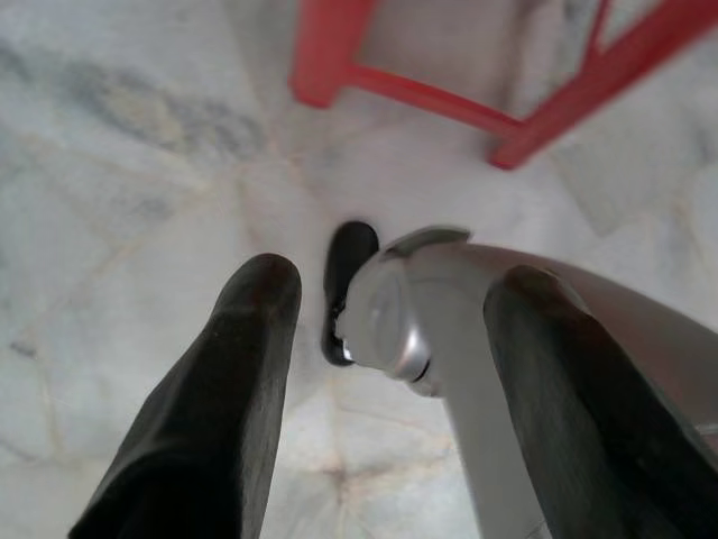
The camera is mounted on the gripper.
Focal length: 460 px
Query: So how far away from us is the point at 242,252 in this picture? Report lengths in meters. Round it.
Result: 0.61 meters or so.
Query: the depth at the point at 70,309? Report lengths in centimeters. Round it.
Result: 60 centimeters.
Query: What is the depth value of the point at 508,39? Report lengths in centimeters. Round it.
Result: Somewhere near 61 centimeters.
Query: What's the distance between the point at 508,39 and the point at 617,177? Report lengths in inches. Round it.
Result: It comes to 10 inches.
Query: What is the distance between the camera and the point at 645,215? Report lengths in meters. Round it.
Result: I'd say 0.66 meters.
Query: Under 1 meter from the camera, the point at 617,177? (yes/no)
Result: Yes
